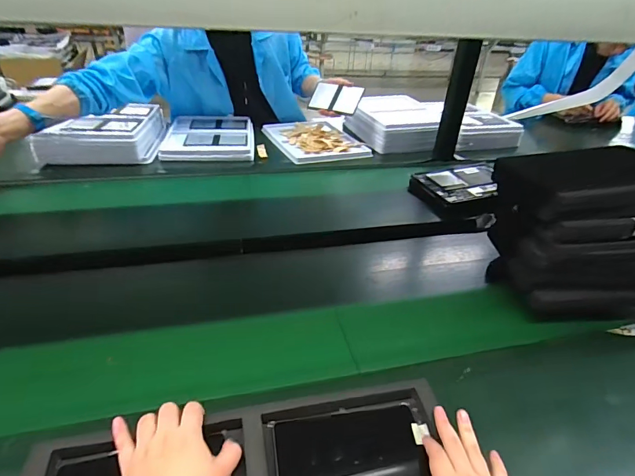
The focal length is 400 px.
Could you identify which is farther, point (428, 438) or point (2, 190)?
point (2, 190)

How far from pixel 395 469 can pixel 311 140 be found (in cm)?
86.7

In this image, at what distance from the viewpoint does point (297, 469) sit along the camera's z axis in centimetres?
72.9

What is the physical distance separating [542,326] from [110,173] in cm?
103.3

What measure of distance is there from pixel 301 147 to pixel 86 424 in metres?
0.86

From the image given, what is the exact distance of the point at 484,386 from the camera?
0.62m

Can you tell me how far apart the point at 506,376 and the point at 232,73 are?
1.07 metres

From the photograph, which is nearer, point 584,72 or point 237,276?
point 237,276

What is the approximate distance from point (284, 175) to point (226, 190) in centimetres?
19.9

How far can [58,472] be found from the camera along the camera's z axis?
39.3cm

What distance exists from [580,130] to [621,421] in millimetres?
1381

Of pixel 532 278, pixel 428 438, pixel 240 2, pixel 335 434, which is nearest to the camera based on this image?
pixel 428 438

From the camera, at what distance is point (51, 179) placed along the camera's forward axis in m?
1.01

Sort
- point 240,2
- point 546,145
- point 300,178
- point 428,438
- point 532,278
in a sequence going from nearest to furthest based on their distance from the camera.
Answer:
point 428,438 → point 532,278 → point 240,2 → point 300,178 → point 546,145

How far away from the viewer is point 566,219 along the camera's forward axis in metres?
0.55

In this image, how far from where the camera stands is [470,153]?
4.156 feet

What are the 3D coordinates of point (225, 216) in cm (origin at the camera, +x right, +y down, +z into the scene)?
(-30.7, -7.1, 133.2)

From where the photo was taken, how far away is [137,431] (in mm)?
400

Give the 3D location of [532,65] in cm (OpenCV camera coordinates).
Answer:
(87.9, -70.4, 162.6)

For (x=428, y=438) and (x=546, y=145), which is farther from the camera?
(x=546, y=145)

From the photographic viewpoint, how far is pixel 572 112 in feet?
5.11

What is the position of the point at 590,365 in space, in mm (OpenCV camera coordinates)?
(409, 191, 597)

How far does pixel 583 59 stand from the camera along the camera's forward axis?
5.407 ft
